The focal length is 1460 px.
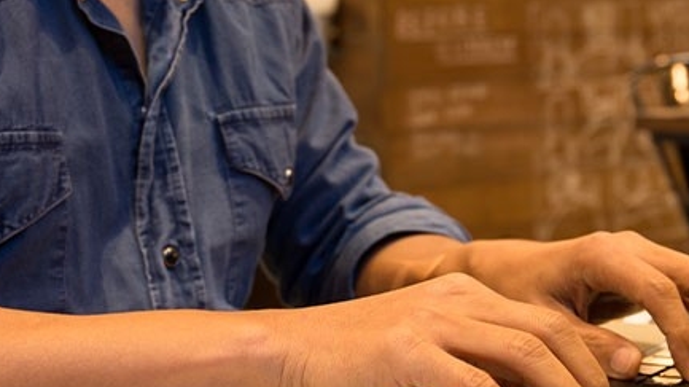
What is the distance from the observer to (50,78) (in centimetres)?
101

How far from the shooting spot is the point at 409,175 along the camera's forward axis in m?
4.44

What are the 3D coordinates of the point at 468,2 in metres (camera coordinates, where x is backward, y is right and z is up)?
(-4.60, 0.38, 0.59)

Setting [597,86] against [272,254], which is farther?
[597,86]

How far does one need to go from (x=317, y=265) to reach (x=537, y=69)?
362cm

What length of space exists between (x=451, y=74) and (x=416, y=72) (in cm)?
15

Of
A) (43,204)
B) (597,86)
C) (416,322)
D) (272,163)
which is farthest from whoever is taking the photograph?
(597,86)

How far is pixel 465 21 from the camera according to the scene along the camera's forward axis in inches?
181

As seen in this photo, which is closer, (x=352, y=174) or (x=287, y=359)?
(x=287, y=359)

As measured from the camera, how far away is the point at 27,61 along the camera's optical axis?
99cm

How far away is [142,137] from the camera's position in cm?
106

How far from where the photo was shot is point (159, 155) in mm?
1088

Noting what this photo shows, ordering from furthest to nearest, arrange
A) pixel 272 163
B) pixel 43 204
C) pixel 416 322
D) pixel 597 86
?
pixel 597 86 → pixel 272 163 → pixel 43 204 → pixel 416 322

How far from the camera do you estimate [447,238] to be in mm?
1232

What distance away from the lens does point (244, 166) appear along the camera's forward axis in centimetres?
117

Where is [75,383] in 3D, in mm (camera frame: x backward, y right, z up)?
(-707, -132, -93)

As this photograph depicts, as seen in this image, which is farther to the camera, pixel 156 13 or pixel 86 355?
pixel 156 13

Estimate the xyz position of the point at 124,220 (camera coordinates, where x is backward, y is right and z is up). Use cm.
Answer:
(-107, -16, -2)

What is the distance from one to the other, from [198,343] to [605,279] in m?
0.29

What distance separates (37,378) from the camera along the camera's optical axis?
0.70m

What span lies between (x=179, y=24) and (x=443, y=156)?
342cm

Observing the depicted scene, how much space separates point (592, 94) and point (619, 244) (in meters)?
4.18

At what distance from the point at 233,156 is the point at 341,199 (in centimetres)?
19
